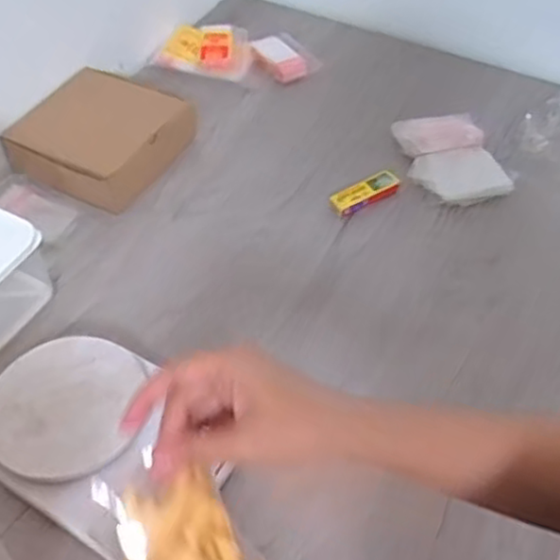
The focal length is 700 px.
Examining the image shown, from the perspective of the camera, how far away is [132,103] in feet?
2.82

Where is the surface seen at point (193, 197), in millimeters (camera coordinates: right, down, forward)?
(-100, -95, 808)

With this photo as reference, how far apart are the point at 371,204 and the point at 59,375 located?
375mm

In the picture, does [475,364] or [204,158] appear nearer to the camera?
[475,364]

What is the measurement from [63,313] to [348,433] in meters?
0.42

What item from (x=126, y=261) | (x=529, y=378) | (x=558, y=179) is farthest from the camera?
(x=558, y=179)

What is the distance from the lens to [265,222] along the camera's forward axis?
78.2cm

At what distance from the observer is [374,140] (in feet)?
2.84

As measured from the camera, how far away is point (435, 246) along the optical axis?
0.74 meters

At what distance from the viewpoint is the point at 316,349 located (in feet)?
2.25

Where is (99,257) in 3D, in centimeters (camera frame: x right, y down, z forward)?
(-19.0, -2.4, 74.4)

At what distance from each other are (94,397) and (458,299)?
14.39 inches

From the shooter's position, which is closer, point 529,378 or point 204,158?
point 529,378

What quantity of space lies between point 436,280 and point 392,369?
0.11m

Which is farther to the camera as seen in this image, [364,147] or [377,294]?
[364,147]

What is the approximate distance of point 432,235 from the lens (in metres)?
0.75

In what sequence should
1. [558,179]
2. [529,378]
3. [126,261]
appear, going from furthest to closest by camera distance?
[558,179], [126,261], [529,378]

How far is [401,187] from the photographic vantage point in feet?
2.59

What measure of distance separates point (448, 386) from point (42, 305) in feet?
1.35

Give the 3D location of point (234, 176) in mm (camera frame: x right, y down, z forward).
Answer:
(-54, -125, 843)

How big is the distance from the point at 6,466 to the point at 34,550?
69 millimetres

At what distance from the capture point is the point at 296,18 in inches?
41.70

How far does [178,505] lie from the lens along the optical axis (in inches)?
14.55
